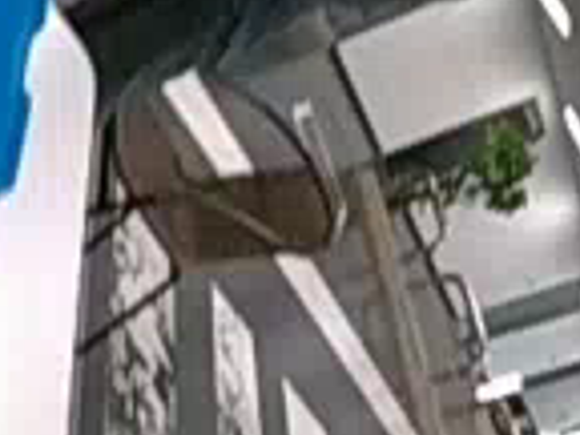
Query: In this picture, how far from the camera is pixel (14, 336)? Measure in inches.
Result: Its depth is about 24in.
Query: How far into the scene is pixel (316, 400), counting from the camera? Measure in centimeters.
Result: Close to 440cm.
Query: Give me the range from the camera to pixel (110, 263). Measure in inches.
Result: I'd say 105in.
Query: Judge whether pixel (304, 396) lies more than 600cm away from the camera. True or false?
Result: false
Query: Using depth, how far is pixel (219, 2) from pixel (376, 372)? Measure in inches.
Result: Somewhere around 198in.
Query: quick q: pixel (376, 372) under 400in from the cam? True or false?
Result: true
